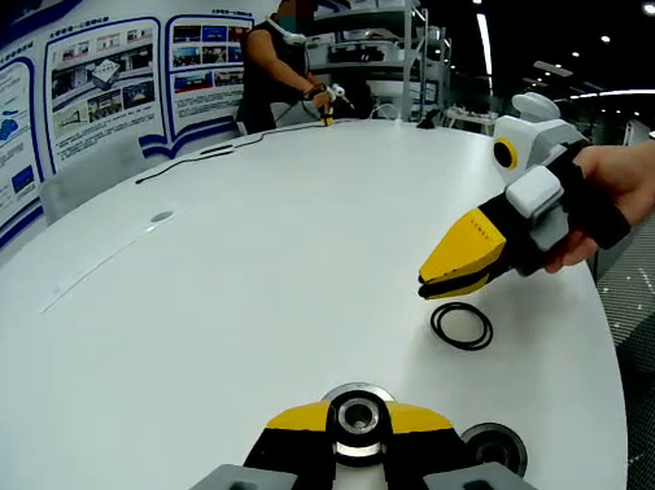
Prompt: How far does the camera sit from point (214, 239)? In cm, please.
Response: 31.0 centimeters

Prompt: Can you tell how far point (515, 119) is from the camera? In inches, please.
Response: 6.4 inches

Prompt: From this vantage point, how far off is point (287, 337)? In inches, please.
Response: 7.1 inches

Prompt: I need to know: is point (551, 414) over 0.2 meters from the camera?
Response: No

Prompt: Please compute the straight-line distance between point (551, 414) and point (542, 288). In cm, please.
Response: 13.8 centimeters

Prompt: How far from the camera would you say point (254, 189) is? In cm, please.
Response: 45.5 centimeters

